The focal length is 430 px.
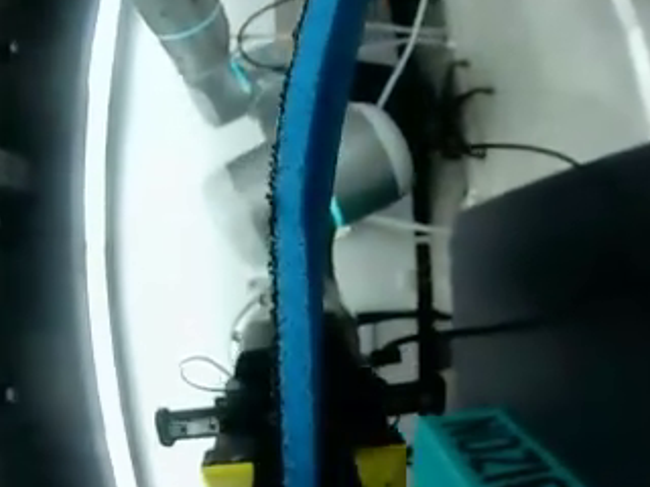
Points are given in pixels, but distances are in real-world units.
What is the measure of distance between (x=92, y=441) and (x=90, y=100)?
2.579 metres

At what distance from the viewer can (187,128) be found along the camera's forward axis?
315.4 centimetres

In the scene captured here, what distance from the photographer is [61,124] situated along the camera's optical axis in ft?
8.999

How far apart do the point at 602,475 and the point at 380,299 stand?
2.754 m

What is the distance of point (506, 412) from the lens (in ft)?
2.083

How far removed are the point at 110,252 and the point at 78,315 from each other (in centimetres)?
64.4

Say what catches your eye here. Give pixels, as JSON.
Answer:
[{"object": "insole", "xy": [305, 153]}]

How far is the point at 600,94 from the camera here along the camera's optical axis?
1284mm

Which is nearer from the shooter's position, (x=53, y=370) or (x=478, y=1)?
(x=478, y=1)

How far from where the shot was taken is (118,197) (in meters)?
3.108

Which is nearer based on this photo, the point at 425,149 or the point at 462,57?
the point at 462,57

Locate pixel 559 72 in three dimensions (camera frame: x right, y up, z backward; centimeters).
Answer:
(95.7, 77.7, -151.1)

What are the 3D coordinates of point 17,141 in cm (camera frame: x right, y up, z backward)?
(-233.8, 96.4, -267.5)

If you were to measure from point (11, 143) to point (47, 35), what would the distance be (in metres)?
0.965

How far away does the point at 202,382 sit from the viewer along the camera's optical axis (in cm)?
299.9

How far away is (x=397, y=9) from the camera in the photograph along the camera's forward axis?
327.3 cm

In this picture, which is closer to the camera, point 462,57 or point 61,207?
point 462,57

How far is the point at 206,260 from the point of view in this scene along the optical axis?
3073mm
